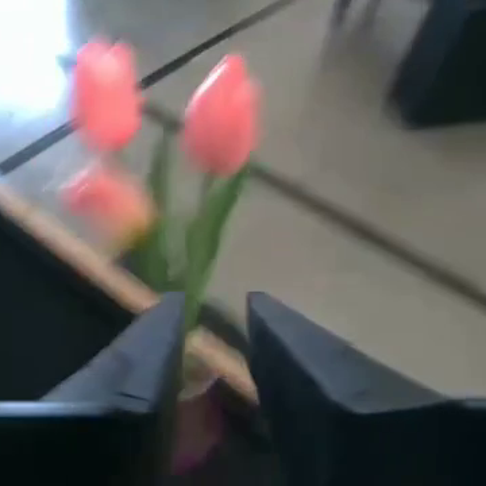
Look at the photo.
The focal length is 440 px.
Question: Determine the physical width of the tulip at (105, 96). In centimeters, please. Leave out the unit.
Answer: 3.1

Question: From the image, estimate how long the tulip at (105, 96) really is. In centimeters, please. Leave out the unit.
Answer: 4.8

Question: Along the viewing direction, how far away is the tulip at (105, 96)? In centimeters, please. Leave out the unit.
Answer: 19.8

